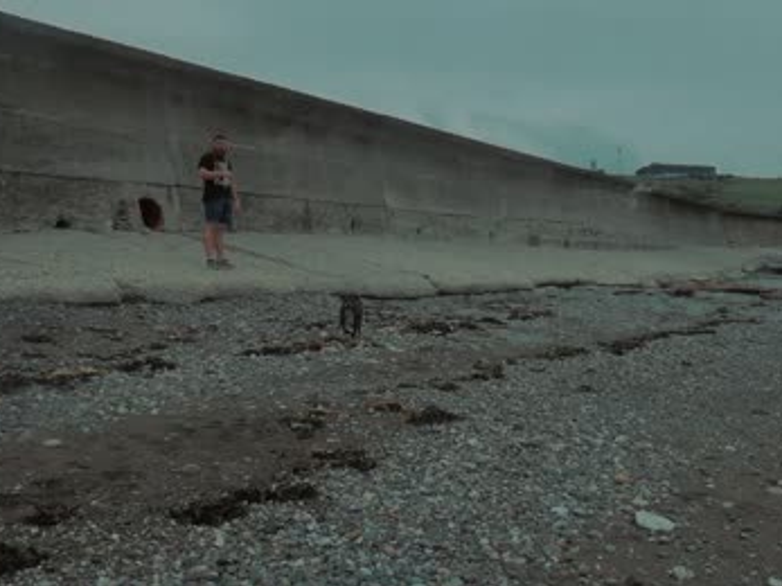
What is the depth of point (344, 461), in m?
5.00
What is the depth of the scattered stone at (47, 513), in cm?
393.8
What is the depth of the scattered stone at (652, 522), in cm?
453.5
